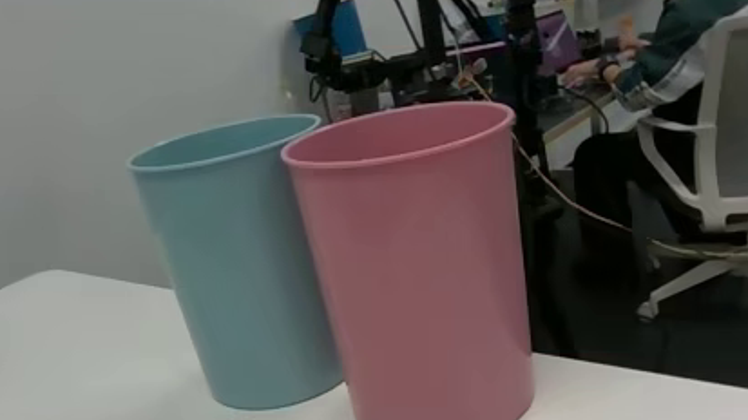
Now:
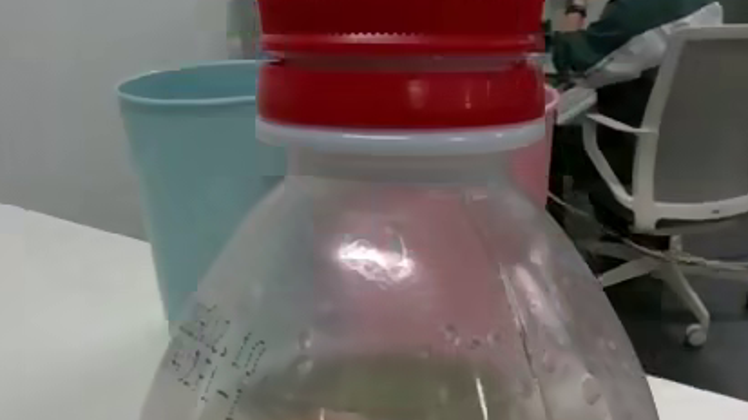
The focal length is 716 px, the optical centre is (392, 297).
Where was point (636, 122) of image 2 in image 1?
[693, 119]
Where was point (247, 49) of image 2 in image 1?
[299, 101]
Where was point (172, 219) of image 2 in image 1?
[188, 272]
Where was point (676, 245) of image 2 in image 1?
out of view
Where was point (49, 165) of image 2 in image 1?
[126, 232]
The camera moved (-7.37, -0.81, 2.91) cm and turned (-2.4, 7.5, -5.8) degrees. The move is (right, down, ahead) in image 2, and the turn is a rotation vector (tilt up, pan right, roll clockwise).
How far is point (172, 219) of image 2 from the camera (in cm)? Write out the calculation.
Same point in image 1: (188, 272)
Lens distortion: small
Without the rotation = (188, 272) rotated by (2.4, -7.5, 5.8) degrees = (87, 214)
Disparity in x = 87 - 172 = -85 px
Pixels from centre = 87 - 392 = -305 px
Depth = (focal length × move right - pixels from centre × move ahead) / disparity = (716 × (-7.37) - (-305) × 2.91) / (-85) = (-5276.92 - (-887.55)) / (-85) = -4389.37 / (-85) = 51.6 cm
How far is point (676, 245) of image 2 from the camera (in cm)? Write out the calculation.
Same point in image 1: out of view, so can't triangulate
Depth ≈ 236.0 cm
